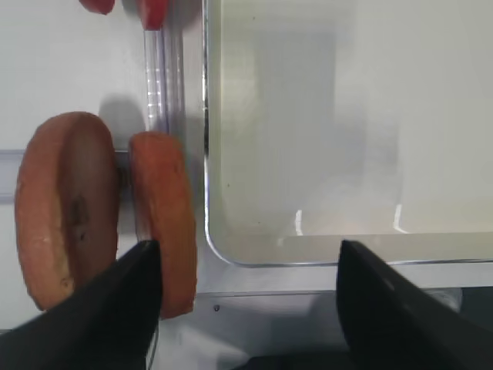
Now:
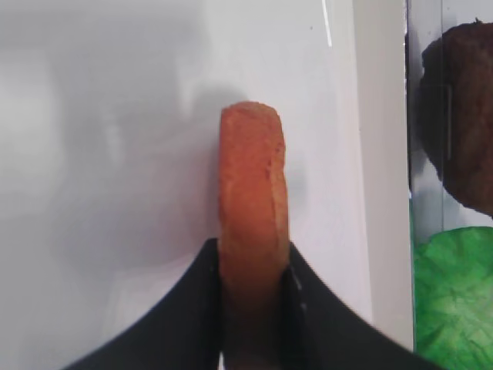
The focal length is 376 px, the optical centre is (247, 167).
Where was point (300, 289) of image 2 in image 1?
on the gripper
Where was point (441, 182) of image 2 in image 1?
out of view
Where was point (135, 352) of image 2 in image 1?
on the gripper
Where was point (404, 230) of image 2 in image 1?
out of view
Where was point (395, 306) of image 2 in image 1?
out of view
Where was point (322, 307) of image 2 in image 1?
on the gripper
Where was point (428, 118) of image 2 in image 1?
out of view
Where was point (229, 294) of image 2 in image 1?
moved
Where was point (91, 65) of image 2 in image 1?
out of view
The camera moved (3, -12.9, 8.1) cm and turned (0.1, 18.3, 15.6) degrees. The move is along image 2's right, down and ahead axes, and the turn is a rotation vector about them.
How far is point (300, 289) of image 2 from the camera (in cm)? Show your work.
Same point in image 1: it moves with the camera, so can't triangulate
Estimated depth ≈ 8.6 cm
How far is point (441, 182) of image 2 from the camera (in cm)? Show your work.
Same point in image 1: out of view, so can't triangulate
Estimated depth ≈ 21.7 cm
